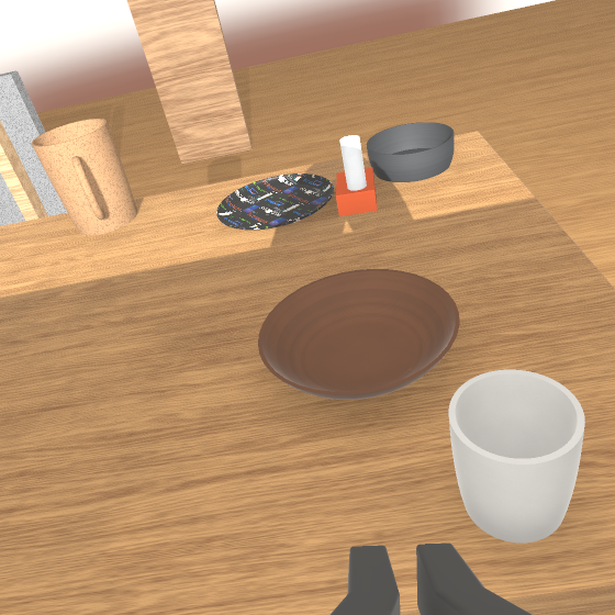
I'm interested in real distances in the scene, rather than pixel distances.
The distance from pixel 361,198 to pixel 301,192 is 0.111 metres.
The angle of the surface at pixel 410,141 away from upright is 10 degrees.
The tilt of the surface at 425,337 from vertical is 56 degrees.
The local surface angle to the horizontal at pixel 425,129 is 87 degrees.
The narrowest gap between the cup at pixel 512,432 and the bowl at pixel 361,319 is 0.053 metres.
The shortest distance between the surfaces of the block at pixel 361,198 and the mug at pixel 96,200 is 0.280 metres.
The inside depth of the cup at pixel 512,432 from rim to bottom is 0.065 metres.
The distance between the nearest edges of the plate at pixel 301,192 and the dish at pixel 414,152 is 0.056 metres.
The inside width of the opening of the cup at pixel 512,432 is 0.057 metres.
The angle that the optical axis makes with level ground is 34 degrees.
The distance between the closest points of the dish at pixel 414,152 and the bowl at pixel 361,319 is 0.241 metres.
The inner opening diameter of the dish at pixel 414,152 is 0.104 metres.
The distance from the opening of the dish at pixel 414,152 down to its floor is 0.033 metres.
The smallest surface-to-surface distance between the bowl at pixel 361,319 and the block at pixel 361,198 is 0.176 metres.
